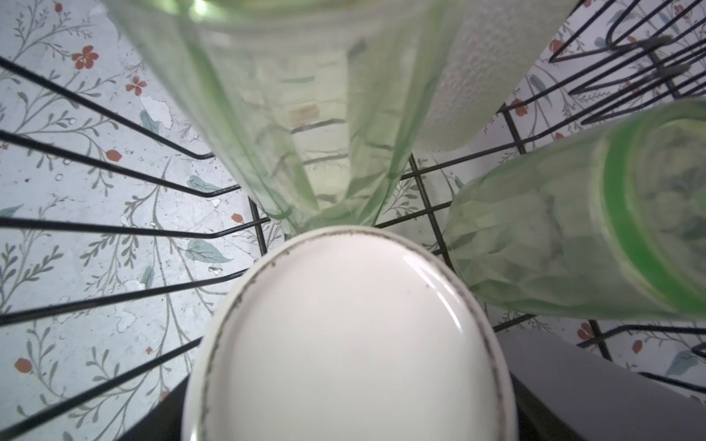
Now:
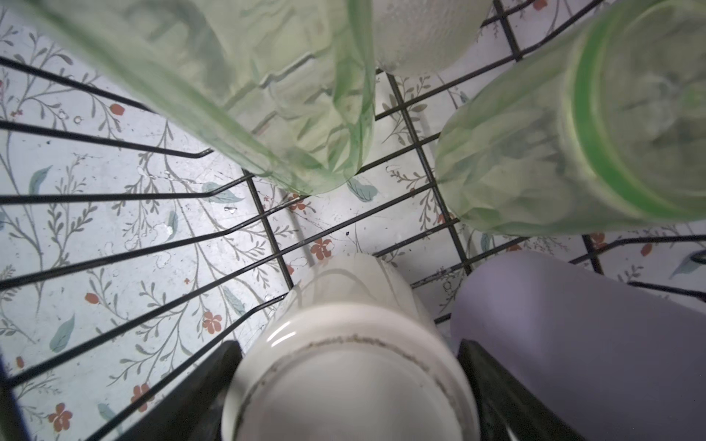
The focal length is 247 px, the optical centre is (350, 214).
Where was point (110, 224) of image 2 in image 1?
[73, 275]
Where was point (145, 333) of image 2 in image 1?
[80, 416]
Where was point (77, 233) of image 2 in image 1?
[29, 283]
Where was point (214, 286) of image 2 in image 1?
[178, 354]
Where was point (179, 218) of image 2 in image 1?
[156, 275]
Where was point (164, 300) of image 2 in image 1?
[116, 373]
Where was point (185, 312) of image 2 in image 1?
[139, 391]
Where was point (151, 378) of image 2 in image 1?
out of view
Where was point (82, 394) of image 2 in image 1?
out of view
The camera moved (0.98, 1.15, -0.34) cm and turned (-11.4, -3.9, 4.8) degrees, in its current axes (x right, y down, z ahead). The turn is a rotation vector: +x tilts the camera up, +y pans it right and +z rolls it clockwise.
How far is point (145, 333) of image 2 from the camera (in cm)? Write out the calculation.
Same point in image 1: (80, 416)
Lens distortion: small, but non-square pixels can throw off triangulation
Estimated depth ≈ 18.3 cm
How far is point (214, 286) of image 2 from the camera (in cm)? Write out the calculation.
Same point in image 1: (178, 354)
Lens distortion: small, but non-square pixels can throw off triangulation
Estimated depth ≈ 18.3 cm
